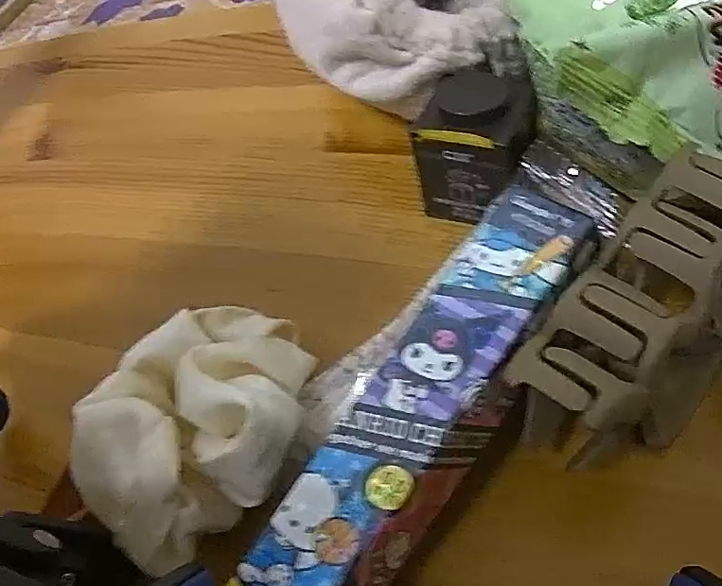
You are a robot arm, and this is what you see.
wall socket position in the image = wall socket not visible
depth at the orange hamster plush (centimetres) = not in view
